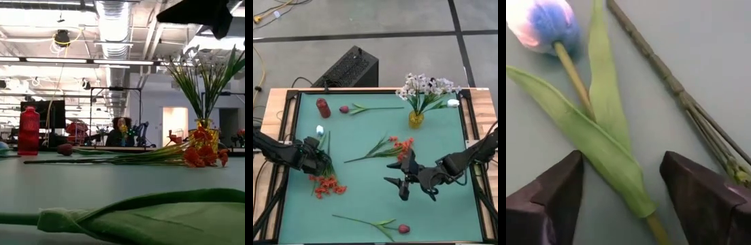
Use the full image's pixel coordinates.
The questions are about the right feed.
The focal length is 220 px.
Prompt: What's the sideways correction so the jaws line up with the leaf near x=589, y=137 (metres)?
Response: left by 0.017 m

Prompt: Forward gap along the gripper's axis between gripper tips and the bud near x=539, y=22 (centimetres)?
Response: 1.6 cm

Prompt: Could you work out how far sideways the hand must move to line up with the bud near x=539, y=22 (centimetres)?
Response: left by 4.1 cm

